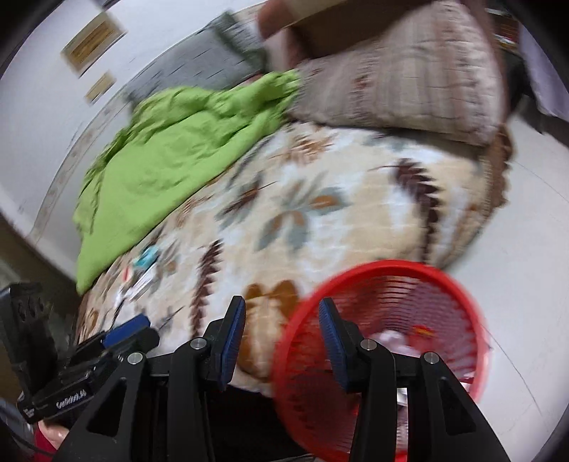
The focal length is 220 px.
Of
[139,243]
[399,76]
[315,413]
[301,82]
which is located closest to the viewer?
[315,413]

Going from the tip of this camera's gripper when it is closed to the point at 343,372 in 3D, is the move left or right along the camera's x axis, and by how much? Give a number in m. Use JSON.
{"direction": "right", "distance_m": 0.023}

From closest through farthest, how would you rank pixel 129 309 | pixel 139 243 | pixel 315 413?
1. pixel 315 413
2. pixel 129 309
3. pixel 139 243

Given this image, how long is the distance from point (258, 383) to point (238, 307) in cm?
23.6

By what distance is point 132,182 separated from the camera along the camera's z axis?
0.69m

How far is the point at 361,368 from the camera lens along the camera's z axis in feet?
0.22

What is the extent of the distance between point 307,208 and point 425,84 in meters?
0.30

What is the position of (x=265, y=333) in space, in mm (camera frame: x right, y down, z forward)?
(-20, 111, 259)

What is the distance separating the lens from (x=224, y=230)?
420 mm

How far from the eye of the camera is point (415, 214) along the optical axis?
9.63 inches

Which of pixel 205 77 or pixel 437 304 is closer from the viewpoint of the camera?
pixel 437 304

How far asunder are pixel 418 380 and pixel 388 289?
0.18 metres

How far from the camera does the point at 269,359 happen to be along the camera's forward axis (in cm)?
25.6

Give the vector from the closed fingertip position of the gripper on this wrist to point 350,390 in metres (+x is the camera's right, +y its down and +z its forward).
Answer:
(0.024, 0.016, -0.065)

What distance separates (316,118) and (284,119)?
0.540ft

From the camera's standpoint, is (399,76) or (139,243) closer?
(399,76)

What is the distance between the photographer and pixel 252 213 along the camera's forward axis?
0.41 m

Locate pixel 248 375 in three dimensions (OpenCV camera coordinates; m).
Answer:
(-0.046, 0.184, 0.265)

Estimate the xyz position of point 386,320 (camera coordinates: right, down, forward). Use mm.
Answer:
(137, 98, 249)

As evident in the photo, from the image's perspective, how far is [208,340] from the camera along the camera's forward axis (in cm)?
8.1

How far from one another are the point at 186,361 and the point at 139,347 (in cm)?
10.3

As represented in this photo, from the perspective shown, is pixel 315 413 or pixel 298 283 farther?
pixel 298 283

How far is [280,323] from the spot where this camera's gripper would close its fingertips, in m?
0.14

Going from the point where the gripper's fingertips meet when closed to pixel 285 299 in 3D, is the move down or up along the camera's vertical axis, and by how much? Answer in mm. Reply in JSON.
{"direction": "down", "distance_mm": 32}

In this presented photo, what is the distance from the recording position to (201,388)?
0.199ft

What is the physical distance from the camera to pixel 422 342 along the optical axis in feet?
0.70

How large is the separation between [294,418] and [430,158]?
388mm
